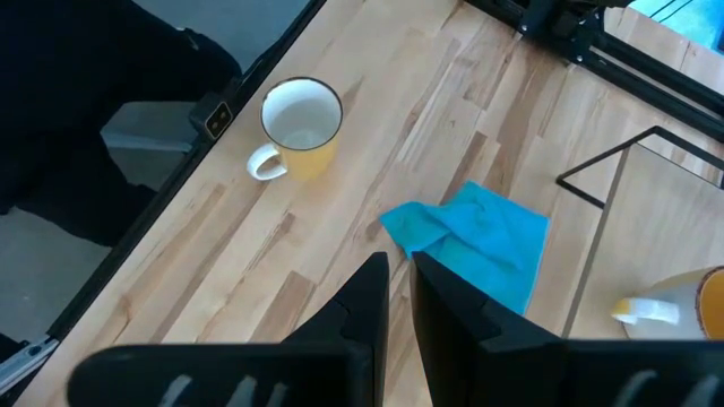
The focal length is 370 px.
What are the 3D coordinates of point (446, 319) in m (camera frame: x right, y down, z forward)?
(0.015, 0.023, 0.073)

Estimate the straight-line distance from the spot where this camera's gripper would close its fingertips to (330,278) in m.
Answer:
0.39

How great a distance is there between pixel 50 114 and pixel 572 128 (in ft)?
3.05

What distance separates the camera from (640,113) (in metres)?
0.64

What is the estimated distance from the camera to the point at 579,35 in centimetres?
62.1

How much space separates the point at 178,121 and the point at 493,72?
3.978 feet

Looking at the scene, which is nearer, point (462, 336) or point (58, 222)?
point (462, 336)

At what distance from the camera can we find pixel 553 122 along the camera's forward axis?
605mm

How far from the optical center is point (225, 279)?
0.47 metres

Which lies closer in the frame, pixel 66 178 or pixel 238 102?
pixel 238 102

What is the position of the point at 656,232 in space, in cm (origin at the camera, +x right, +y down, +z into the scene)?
(32.0, 3.0, 40.5)

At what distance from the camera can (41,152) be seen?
2.181 feet

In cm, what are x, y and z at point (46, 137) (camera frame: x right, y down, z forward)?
(-59.3, -12.5, 67.1)

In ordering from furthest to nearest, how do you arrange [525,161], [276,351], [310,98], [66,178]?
1. [66,178]
2. [525,161]
3. [310,98]
4. [276,351]

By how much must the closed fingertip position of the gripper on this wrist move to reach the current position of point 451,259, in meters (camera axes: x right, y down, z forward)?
(0.103, 0.055, 0.390)

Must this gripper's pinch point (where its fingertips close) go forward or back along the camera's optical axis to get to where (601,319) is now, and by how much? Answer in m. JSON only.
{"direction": "forward", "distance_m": 0.259}

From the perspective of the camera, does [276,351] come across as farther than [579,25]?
No

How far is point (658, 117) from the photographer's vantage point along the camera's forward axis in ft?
2.10

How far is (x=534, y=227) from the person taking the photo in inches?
20.81

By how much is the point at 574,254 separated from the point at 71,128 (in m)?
0.93

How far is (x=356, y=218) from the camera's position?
0.51 meters

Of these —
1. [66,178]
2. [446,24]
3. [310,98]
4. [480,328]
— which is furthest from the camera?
[66,178]

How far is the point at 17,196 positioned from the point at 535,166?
0.91 meters

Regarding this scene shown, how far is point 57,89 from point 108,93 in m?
0.12

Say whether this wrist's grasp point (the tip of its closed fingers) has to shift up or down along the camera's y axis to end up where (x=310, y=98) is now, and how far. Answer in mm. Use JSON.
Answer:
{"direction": "up", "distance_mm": 146}

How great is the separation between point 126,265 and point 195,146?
17.5cm

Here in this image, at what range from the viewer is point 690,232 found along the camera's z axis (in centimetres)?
41.0
